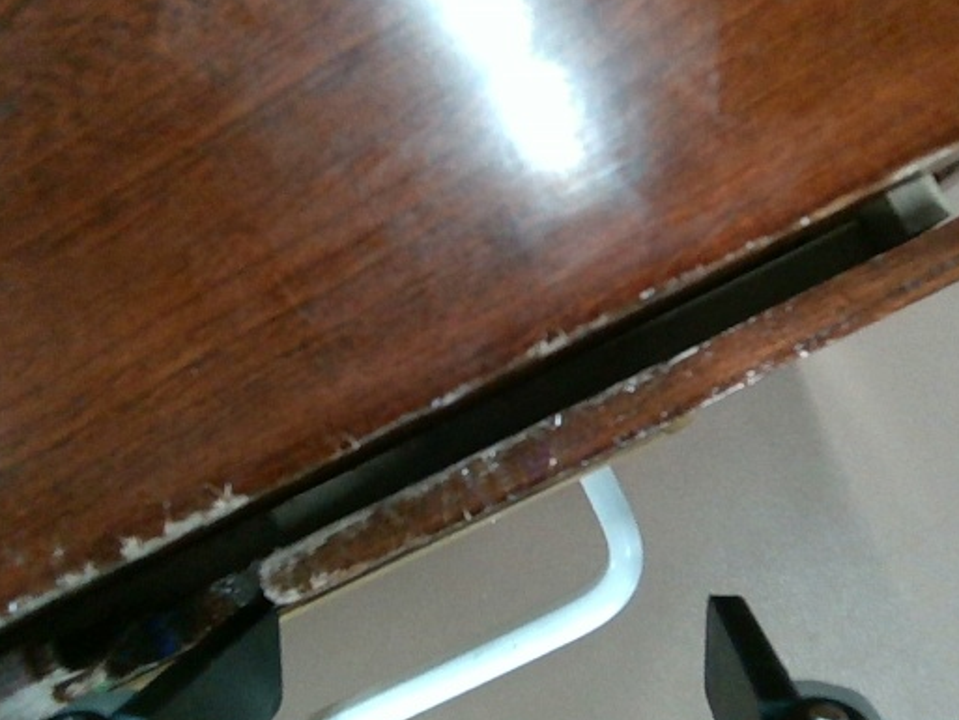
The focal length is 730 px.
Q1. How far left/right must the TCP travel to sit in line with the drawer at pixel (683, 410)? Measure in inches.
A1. That's 1.3 in right.

